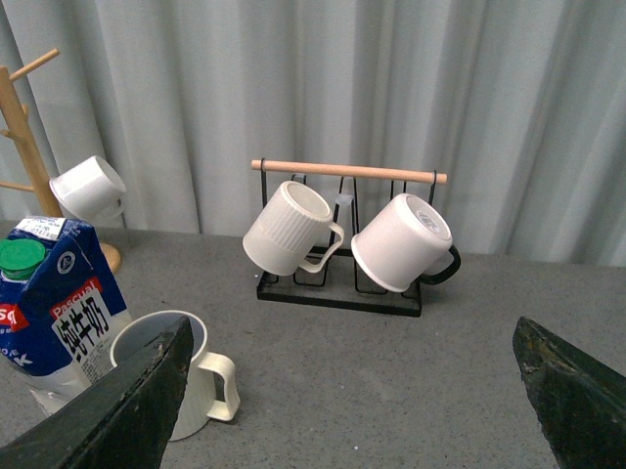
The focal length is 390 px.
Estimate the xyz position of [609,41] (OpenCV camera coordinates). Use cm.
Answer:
(39.4, -26.3, 51.4)

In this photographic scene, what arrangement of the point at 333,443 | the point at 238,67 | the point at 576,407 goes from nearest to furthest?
the point at 576,407 → the point at 333,443 → the point at 238,67

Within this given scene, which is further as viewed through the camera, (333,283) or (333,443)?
(333,283)

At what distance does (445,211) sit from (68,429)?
2.228 feet

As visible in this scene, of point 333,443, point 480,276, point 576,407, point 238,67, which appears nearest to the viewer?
point 576,407

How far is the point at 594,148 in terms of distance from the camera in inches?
22.07

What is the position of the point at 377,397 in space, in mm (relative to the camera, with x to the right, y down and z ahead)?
(67, 168, 412)

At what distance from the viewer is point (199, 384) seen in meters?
0.349

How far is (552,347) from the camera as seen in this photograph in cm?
8.4

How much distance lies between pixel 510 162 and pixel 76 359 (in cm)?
59.8

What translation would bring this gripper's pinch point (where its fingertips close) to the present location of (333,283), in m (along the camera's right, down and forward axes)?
(0.021, 0.043, 0.476)

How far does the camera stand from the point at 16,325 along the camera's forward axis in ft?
0.851

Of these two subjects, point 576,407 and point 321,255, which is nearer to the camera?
point 576,407

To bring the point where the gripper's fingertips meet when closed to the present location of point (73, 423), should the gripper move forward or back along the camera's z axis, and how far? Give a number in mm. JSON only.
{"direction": "back", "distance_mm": 37}

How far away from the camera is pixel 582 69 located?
54.6cm

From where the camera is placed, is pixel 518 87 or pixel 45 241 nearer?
pixel 45 241

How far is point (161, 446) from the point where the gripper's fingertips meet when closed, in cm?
4.9

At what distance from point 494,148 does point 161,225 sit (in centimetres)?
57.5

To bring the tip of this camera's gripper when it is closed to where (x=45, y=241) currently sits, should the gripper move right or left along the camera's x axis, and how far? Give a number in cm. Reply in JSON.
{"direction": "left", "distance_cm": 20.8}

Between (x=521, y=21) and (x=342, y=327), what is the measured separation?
1.518ft

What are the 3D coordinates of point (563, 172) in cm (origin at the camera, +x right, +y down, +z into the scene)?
(39.3, -10.5, 60.6)

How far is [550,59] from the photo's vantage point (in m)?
0.508

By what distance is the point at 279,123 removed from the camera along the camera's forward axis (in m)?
0.594

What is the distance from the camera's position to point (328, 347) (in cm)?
47.4

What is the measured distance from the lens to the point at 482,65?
0.561m

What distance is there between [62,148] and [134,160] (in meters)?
0.114

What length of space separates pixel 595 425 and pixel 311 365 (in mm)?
394
